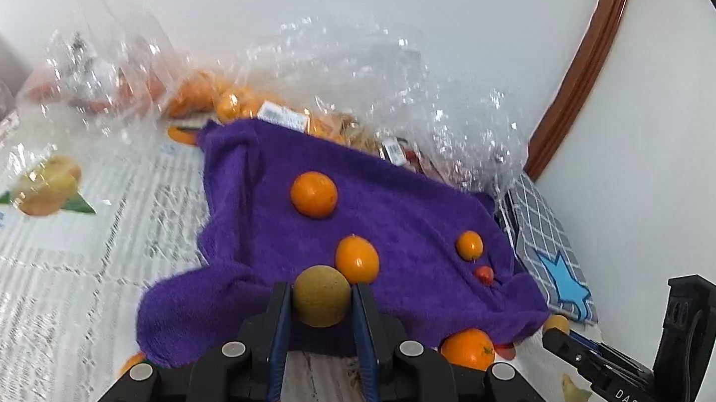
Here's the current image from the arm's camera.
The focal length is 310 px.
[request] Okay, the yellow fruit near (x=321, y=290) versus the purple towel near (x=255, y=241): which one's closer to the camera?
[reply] yellow fruit
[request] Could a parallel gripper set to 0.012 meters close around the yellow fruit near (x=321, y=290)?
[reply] No
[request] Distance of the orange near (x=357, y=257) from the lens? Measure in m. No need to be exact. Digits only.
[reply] 0.21
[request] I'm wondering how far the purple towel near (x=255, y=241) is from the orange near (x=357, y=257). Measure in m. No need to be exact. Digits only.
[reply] 0.07
